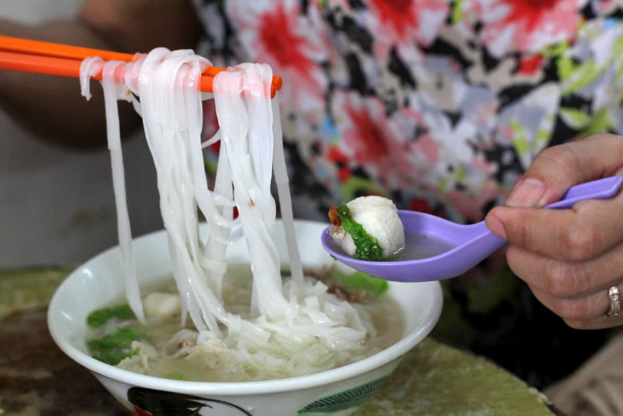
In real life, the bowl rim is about 17 cm long.
